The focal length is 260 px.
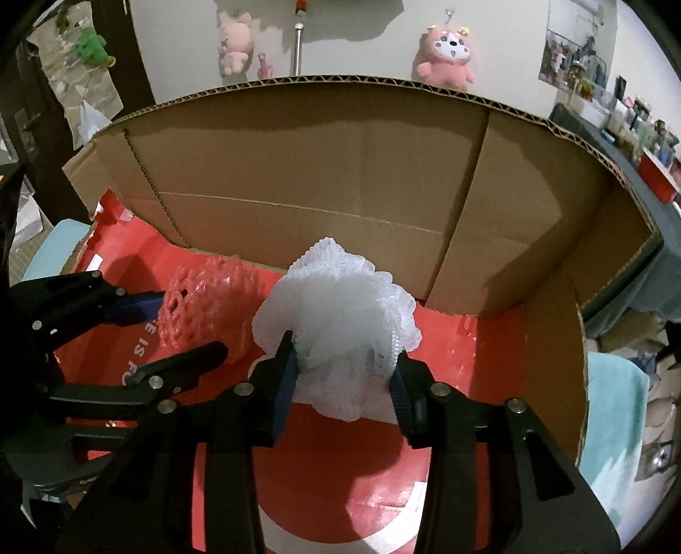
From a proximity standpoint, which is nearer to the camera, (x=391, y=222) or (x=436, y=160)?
(x=436, y=160)

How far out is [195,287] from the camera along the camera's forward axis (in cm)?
12.8

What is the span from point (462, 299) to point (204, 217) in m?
0.185

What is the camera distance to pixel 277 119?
0.096 meters

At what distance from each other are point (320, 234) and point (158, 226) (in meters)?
0.165

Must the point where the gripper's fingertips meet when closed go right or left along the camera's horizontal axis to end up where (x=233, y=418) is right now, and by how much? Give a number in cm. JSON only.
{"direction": "left", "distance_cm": 3.0}

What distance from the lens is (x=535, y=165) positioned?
0.074 m

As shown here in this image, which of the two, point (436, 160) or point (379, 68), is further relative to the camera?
point (379, 68)

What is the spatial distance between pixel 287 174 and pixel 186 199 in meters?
0.091

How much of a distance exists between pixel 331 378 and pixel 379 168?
3.38 inches

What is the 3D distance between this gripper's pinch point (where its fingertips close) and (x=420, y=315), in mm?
69

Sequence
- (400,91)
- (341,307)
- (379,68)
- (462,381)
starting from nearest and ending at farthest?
(400,91) → (341,307) → (462,381) → (379,68)

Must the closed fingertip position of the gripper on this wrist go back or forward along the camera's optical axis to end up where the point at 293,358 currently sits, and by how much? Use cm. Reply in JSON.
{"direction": "back", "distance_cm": 3.0}

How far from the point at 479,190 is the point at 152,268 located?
0.257 meters

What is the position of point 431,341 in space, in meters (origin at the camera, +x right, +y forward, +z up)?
(0.061, 0.161, -0.045)

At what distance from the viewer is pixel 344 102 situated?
0.083 metres

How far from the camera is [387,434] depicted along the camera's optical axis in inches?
5.12

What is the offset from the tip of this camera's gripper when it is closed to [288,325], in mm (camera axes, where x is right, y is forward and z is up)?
(-23, -15, 12)

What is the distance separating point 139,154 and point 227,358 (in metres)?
0.152

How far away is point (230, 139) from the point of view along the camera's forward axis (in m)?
0.110

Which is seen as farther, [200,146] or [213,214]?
[213,214]

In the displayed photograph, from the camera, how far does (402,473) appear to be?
11.5 cm

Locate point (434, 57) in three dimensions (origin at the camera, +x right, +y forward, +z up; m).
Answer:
(0.285, 0.545, 0.632)

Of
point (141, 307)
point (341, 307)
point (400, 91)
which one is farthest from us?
point (141, 307)

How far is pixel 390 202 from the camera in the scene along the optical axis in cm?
11.6

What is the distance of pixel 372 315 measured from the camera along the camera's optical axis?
3.80 inches

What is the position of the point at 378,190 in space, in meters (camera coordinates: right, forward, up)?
(0.018, 0.113, 0.036)
